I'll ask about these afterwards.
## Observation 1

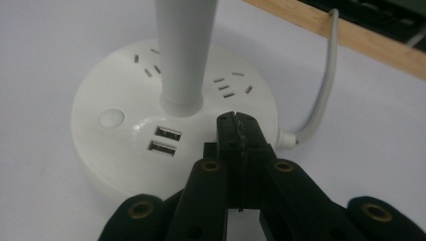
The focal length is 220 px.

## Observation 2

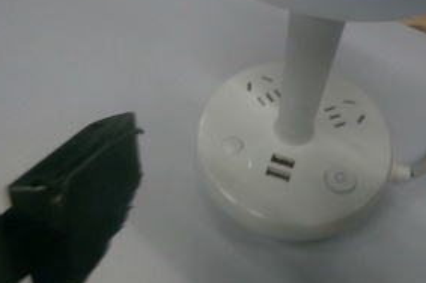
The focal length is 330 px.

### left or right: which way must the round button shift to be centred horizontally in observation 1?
right

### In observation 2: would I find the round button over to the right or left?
right

